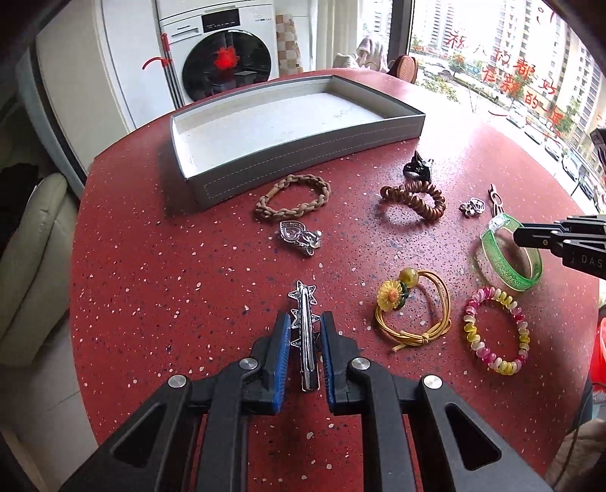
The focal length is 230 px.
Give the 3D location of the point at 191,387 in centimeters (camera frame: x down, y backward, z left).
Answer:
(4.2, -6.2, 3.8)

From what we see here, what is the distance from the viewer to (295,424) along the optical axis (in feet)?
0.343

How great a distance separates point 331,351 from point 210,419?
50mm

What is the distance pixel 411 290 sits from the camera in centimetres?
14.5

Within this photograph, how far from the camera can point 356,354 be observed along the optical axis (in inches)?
3.26

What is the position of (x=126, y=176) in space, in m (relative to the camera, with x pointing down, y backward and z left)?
(-0.116, -0.241, 0.250)

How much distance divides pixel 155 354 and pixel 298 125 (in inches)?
11.22

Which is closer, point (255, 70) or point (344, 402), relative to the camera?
point (344, 402)

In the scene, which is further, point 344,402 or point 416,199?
point 416,199

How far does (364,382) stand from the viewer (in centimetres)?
6.9

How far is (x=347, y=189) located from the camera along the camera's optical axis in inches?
7.80

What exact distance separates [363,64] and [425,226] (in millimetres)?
1002

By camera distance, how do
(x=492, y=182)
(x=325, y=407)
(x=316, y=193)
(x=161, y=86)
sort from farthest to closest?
(x=161, y=86) > (x=492, y=182) > (x=316, y=193) > (x=325, y=407)

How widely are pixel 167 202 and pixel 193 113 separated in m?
0.179

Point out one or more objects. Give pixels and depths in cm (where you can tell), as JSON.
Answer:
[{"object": "silver star hair clip", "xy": [303, 299], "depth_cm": 13.2}, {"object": "brown spiral hair tie", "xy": [414, 200]}, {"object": "pink-yellow bead bracelet", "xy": [496, 335]}, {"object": "braided bracelet", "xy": [291, 195]}, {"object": "yellow flower hair tie", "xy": [413, 310]}, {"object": "bangle", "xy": [527, 282]}]

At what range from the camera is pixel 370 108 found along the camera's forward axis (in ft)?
0.986

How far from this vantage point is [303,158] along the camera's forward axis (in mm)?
201

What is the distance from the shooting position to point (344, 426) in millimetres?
102
